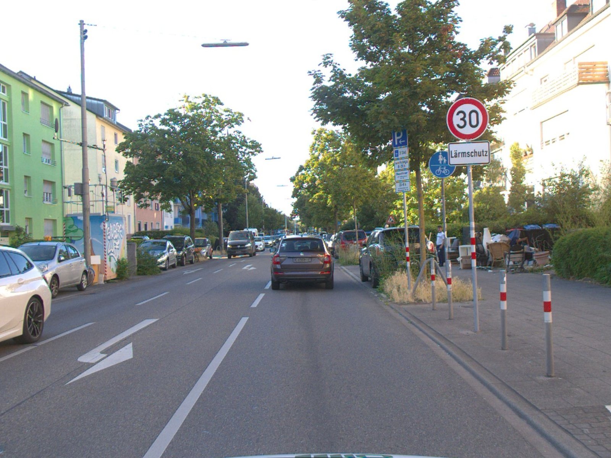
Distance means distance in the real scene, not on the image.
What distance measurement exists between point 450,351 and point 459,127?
3.14 metres

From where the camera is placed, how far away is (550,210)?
67.5 feet

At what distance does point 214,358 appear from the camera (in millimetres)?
7438

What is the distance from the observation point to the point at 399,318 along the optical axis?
10853 millimetres

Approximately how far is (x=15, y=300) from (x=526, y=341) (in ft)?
22.5

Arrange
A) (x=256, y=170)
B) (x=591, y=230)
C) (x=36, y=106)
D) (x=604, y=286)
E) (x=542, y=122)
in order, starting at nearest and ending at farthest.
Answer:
1. (x=604, y=286)
2. (x=591, y=230)
3. (x=542, y=122)
4. (x=256, y=170)
5. (x=36, y=106)

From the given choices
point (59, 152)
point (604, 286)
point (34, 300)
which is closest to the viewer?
point (34, 300)

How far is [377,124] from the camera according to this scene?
42.7 feet

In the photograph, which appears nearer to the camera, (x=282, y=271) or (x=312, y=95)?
(x=312, y=95)

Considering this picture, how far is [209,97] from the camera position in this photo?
4077 centimetres

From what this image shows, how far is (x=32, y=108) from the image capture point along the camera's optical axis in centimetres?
4318

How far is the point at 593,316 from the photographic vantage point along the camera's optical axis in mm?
9543

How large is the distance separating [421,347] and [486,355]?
0.97 m

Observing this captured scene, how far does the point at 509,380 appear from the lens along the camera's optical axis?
603 centimetres

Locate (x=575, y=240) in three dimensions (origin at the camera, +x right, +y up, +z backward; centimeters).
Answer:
(675, -26, -1536)

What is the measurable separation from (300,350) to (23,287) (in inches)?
163

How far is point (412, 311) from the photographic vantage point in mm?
11447

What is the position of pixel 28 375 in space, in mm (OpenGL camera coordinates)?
(-3052, -1539, -6827)

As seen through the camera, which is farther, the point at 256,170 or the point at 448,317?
the point at 256,170

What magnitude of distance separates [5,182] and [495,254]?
31868 millimetres

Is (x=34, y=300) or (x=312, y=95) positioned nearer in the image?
(x=34, y=300)

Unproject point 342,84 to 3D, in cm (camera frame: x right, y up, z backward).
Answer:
(84, 314, -1406)

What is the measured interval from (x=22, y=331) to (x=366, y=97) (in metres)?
8.64
